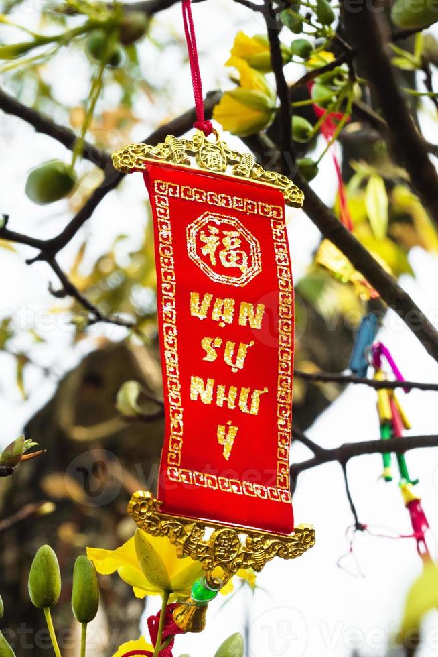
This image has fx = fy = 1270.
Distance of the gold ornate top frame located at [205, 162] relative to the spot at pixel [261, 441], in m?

0.113 m

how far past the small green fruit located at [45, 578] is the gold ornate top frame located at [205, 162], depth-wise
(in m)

0.070 m

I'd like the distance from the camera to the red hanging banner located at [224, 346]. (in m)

0.477 m

